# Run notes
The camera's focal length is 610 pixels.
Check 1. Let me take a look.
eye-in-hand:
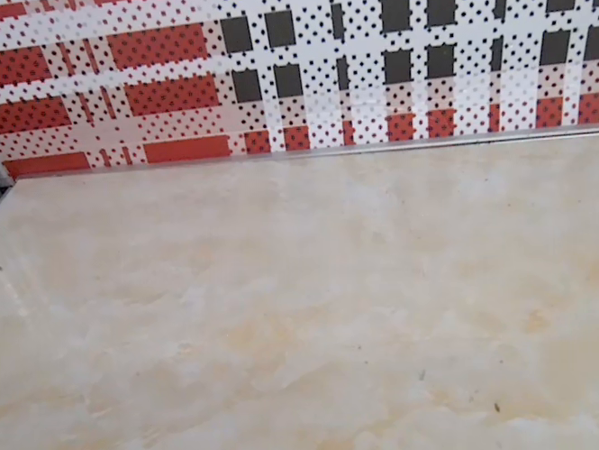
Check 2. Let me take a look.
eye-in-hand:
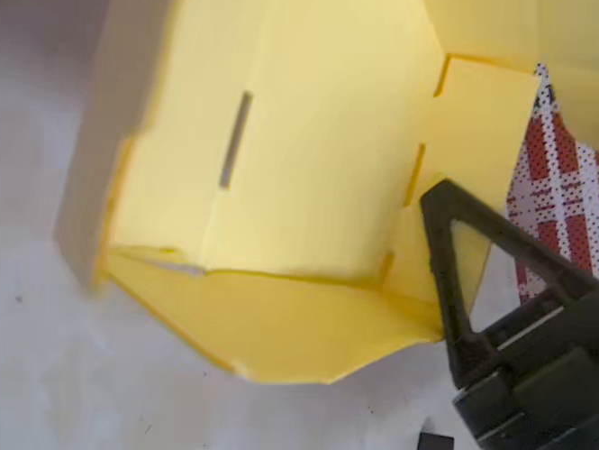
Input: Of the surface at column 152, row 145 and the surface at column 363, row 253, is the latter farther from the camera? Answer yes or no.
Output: Yes
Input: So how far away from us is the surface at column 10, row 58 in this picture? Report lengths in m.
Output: 0.240 meters
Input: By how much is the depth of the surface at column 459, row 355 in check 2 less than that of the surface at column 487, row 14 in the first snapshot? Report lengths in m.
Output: 0.203 meters
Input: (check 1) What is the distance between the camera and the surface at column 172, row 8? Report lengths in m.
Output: 0.446 meters
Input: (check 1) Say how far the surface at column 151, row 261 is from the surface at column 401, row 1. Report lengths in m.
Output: 0.233 meters
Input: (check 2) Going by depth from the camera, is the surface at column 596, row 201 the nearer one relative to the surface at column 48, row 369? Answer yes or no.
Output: No
